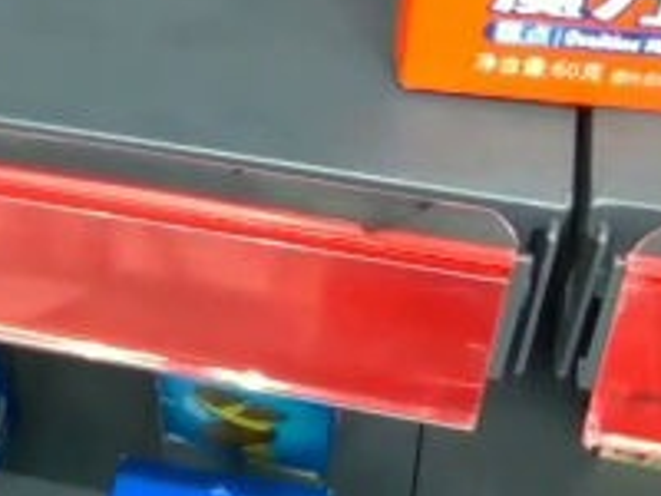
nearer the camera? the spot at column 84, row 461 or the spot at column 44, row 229 the spot at column 44, row 229
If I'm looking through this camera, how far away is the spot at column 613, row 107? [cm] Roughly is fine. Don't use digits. twenty-three centimetres
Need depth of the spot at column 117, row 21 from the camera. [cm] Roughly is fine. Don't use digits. twenty-four centimetres
